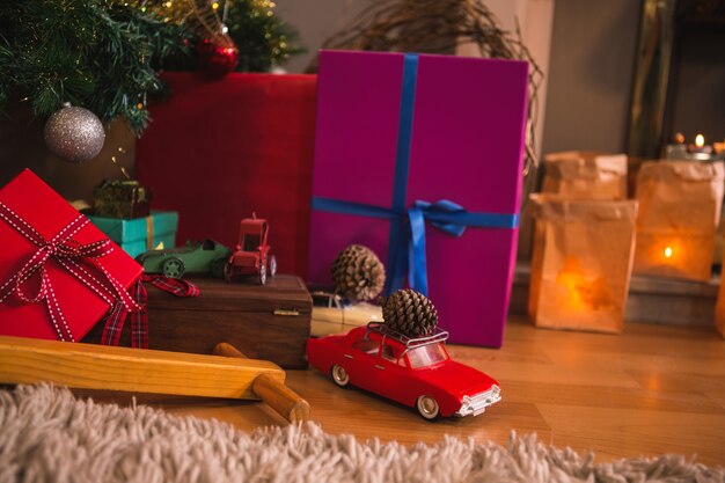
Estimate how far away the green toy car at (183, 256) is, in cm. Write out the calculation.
Edge pixels: (135, 259), (230, 255)
Physical size ≈ 16.1 cm
Size in the image = sqrt((230 - 135)^2 + (259 - 255)^2) = 95 px
Focal length ≈ 650 px
Distance = focal length * physical size / size in the image = 650 * 16.1 / 95 = 110.2 cm
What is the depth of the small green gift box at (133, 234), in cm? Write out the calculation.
Edge pixels: (90, 220), (178, 215)
Physical size ≈ 16.0 cm
Size in the image = sqrt((178 - 90)^2 + (220 - 215)^2) = 88 px
Distance = focal length * physical size / size in the image = 650 * 16.0 / 88 = 118.2 cm
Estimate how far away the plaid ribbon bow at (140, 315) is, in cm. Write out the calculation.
Edge pixels: (109, 345), (177, 278)
Physical size ≈ 14.4 cm
Size in the image = sqrt((177 - 109)^2 + (345 - 278)^2) = 95 px
Distance = focal length * physical size / size in the image = 650 * 14.4 / 95 = 98.5 cm
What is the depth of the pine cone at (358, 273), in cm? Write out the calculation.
Edge pixels: (358, 244), (358, 302)
Physical size ≈ 10.5 cm
Size in the image = 302 - 244 = 58 px
Distance = focal length * physical size / size in the image = 650 * 10.5 / 58 = 117.7 cm
